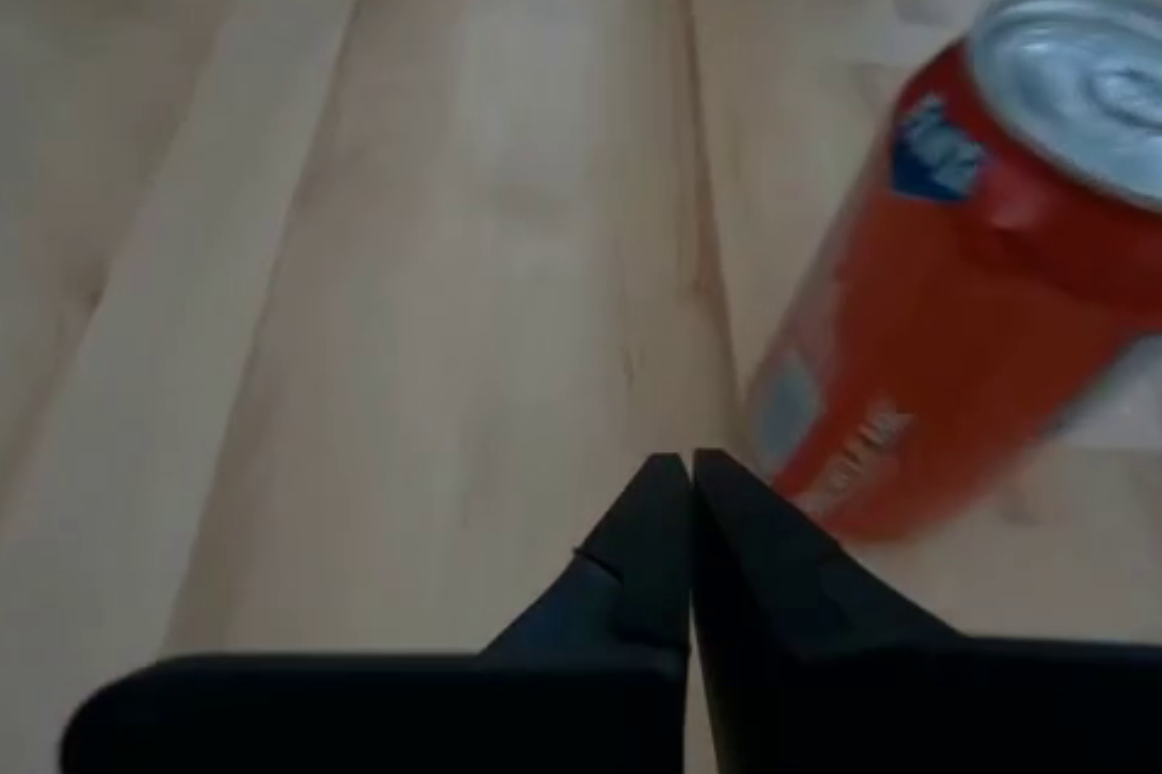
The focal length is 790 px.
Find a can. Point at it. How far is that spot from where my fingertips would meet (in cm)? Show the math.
Where the fingertips would meet: pixel (665, 484), depth ≈ 10.9 cm
Can: pixel (1090, 159), depth ≈ 11.7 cm
Ahead = object depth - fingertip depth = 11.7 - 10.9 = 0.8 cm
Right of the fingertips ≈ 6.4 cm
Down from the fingertips ≈ -4.7 cm
Total distance = sqrt(ahead^2 + right^2 + down^2) = sqrt(0.8^2 + 6.4^2 + (-4.7)^2) = 8.0 cm
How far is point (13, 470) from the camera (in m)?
0.197
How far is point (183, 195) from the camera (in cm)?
25.3
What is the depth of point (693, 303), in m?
0.248
